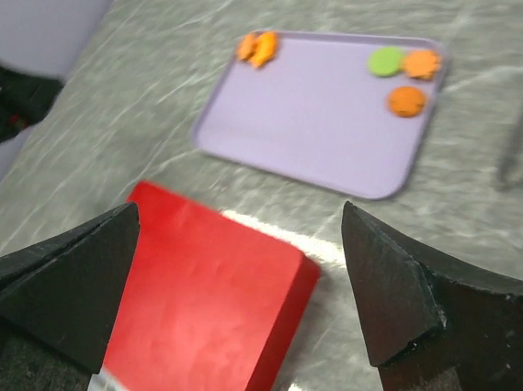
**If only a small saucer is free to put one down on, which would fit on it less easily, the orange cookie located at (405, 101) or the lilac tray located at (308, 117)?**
the lilac tray

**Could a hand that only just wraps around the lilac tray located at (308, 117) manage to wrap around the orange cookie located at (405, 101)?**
yes

